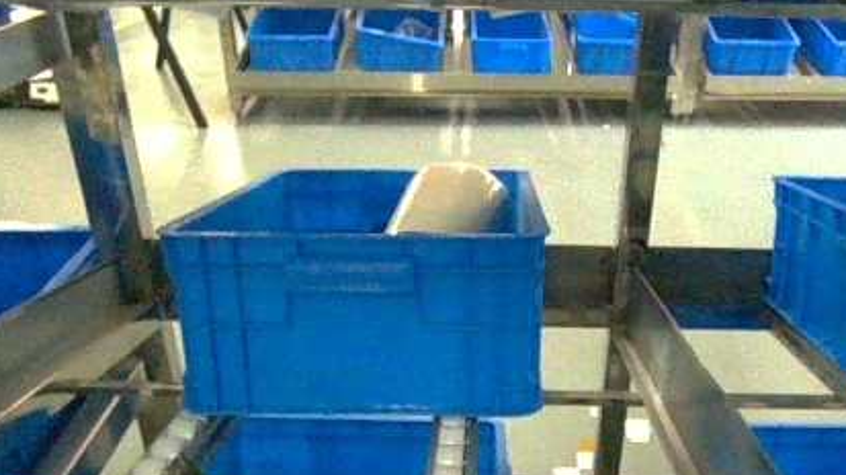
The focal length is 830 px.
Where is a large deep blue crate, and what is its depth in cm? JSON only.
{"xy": [312, 314], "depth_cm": 68.2}
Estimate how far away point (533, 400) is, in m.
0.717
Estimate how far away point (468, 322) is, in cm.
69.3
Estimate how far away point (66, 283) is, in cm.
93.6
